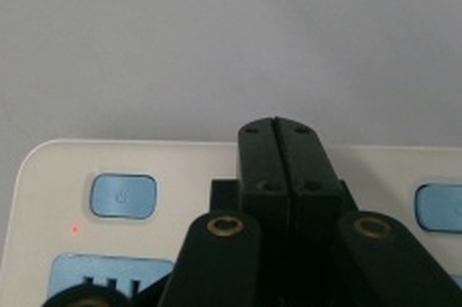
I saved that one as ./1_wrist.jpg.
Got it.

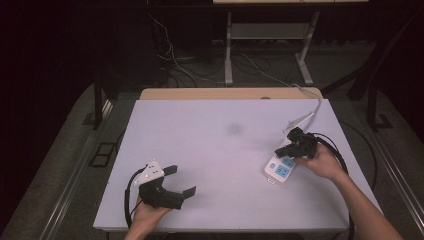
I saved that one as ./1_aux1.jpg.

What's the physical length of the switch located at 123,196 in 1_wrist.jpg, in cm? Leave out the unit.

1.8

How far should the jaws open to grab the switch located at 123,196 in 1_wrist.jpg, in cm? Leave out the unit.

1.1

